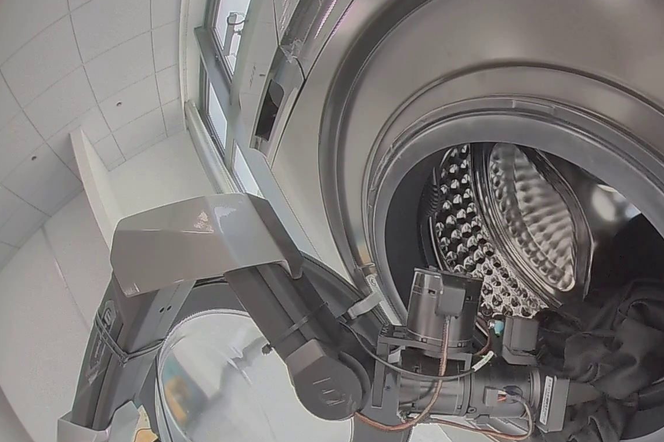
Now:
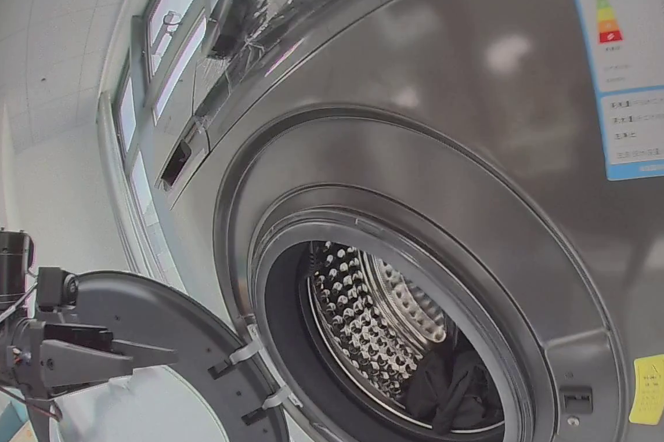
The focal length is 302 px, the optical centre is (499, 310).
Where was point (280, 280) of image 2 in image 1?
[400, 221]
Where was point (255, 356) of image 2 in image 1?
[376, 309]
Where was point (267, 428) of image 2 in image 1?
[390, 386]
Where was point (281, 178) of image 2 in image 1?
[400, 79]
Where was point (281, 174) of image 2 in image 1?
[399, 75]
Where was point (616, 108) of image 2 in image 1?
moved
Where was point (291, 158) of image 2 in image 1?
[413, 48]
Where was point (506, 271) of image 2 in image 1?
out of view
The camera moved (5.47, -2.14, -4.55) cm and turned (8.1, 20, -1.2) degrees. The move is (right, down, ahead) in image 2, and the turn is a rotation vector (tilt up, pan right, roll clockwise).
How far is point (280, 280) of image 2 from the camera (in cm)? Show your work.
Same point in image 1: (400, 221)
Lens distortion: too large to triangulate
Depth ≈ 26.7 cm
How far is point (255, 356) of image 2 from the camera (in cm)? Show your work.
Same point in image 1: (376, 309)
Lens distortion: too large to triangulate
Depth ≈ 31.8 cm
